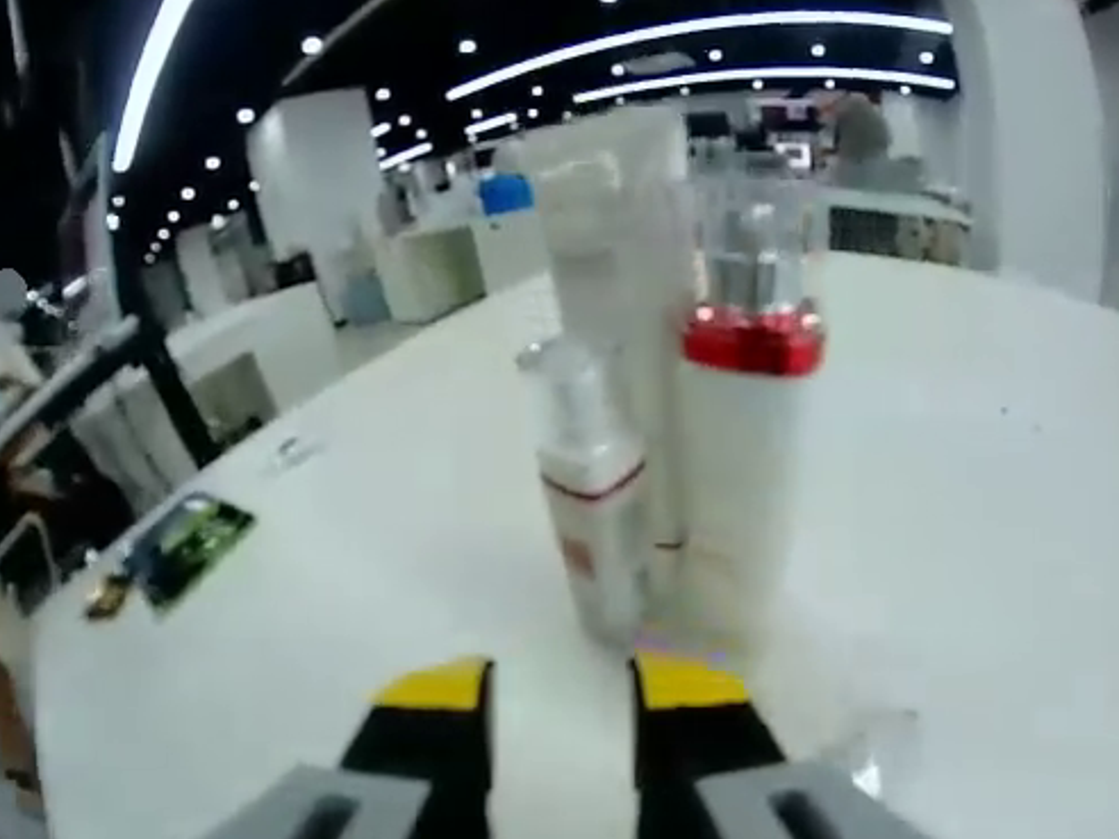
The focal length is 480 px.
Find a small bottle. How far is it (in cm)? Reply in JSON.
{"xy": [590, 453], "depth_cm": 13.5}
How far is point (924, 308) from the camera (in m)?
0.43
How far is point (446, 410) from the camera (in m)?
0.41
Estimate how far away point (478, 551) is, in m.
0.25
